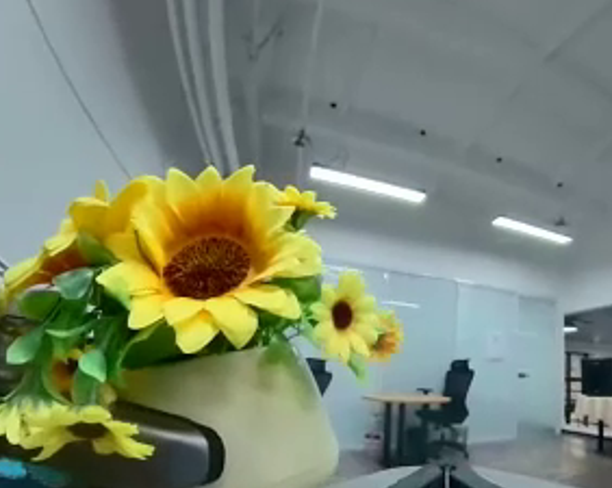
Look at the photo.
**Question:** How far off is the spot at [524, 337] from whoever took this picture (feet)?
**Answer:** 13.7 feet.

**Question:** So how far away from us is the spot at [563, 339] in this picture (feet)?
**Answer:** 13.7 feet.

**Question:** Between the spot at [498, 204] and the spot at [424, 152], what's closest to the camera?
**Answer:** The spot at [424, 152].

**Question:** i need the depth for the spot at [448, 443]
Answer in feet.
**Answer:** 10.9 feet.

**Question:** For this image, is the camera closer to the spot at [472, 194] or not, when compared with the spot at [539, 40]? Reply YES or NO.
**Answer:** NO.

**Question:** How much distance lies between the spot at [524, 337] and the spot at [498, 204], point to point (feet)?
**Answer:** 7.2 feet.

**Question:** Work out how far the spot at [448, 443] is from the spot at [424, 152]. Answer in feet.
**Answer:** 11.9 feet.

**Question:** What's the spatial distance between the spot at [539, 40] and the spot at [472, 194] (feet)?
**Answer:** 8.3 feet.

